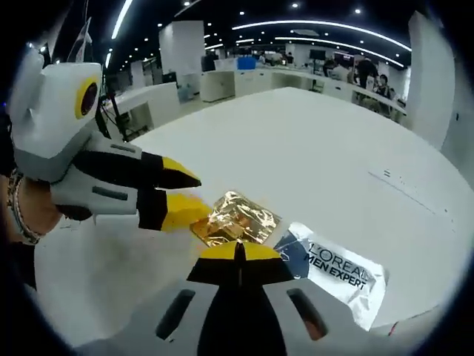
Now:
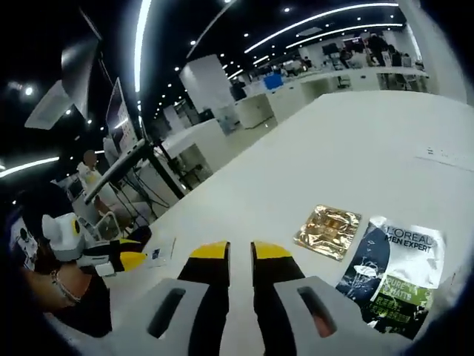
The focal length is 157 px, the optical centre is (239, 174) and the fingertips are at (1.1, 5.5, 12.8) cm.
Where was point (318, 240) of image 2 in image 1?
[216, 235]
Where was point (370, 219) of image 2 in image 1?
[290, 227]
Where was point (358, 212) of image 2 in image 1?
[277, 214]
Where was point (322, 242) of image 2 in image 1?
[222, 238]
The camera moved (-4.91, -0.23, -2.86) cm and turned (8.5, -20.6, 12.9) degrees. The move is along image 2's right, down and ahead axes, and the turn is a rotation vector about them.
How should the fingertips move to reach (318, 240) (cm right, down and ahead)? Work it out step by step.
Same point in image 1: (216, 235)
Lens distortion: too large to triangulate
Depth by eye ≈ 15.4 cm
Right of the camera ≈ 9.1 cm
Down from the camera ≈ 7.6 cm
Offset = (right, down, depth) − fingertips = (9.1, 7.6, 15.4) − (1.1, 5.5, 12.8) = (8.0, 2.1, 2.6) cm
Is that point where the fingertips would close? no
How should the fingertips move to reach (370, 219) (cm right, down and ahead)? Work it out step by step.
Same point in image 1: (290, 227)
Lens distortion: too large to triangulate
Depth by eye ≈ 13.4 cm
Right of the camera ≈ 15.8 cm
Down from the camera ≈ 5.5 cm
Offset = (right, down, depth) − fingertips = (15.8, 5.5, 13.4) − (1.1, 5.5, 12.8) = (14.7, 0.0, 0.6) cm
Is that point where the fingertips would close? no
